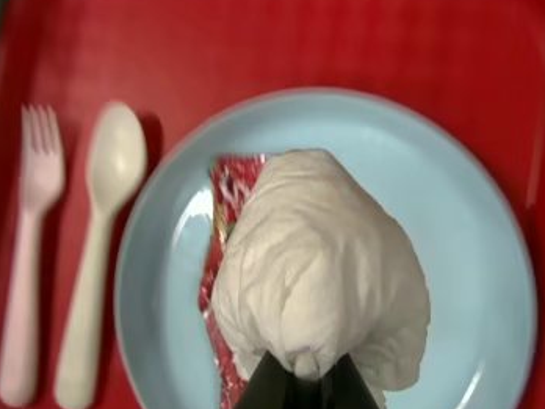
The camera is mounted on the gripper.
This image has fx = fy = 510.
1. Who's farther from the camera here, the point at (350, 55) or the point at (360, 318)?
point at (350, 55)
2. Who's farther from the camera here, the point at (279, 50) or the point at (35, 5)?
point at (35, 5)
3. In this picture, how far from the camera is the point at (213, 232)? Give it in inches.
10.0
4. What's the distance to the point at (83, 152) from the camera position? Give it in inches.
11.2
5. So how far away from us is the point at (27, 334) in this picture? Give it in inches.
11.0
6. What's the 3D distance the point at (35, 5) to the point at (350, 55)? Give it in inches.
7.3
